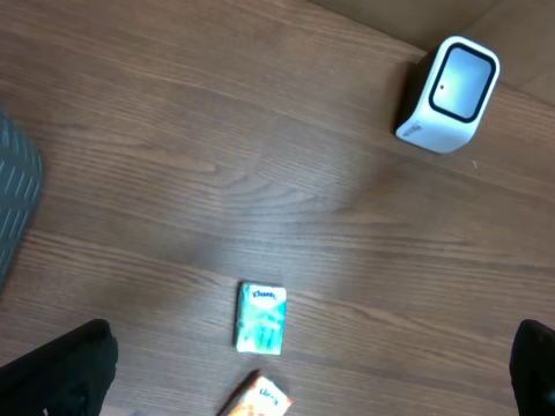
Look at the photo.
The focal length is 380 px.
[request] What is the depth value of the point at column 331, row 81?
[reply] 49.7 cm
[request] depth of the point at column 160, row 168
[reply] 44.1 cm
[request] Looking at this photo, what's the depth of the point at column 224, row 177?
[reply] 45.5 cm
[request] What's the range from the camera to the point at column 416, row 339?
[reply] 48.5 cm
